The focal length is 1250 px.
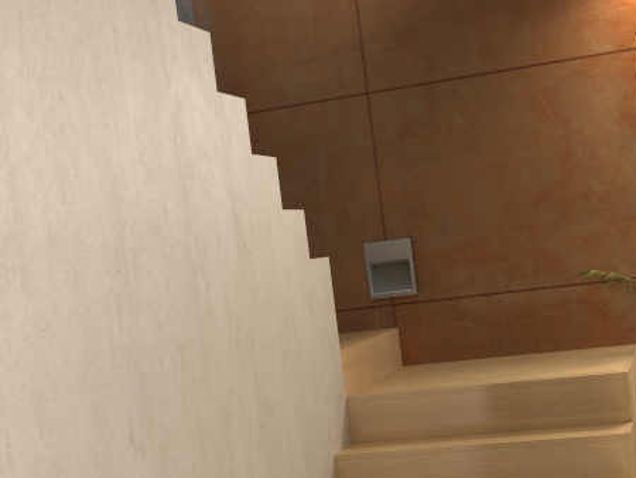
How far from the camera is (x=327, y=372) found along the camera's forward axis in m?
4.59

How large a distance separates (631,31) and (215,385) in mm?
2824

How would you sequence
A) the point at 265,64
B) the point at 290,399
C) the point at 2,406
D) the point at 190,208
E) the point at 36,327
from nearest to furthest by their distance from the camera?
1. the point at 2,406
2. the point at 36,327
3. the point at 190,208
4. the point at 290,399
5. the point at 265,64

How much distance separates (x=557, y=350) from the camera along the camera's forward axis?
5551mm

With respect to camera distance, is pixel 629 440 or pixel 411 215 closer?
pixel 629 440

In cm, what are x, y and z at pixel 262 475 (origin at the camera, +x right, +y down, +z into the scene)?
(-17, 72, 380)

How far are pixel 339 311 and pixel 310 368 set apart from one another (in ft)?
4.72

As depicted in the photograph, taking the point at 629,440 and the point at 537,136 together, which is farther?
the point at 537,136

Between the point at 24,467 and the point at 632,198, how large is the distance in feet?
11.8

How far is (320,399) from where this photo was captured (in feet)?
14.6

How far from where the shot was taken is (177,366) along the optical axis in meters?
3.29

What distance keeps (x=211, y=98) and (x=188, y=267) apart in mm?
606

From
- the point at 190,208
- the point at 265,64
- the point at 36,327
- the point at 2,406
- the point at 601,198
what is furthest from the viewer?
the point at 265,64

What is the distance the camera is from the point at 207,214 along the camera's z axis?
3.63 meters

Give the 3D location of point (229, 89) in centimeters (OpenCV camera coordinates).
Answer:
(-42, -70, 596)

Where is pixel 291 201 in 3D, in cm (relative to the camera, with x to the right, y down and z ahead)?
(-12, -17, 588)

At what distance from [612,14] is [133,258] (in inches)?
121

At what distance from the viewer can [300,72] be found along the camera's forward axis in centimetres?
586

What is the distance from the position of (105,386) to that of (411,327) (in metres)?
3.00

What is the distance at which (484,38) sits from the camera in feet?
18.4

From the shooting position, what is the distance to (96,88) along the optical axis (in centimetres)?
304

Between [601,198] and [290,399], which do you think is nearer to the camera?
[290,399]

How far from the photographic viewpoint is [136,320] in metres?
3.08
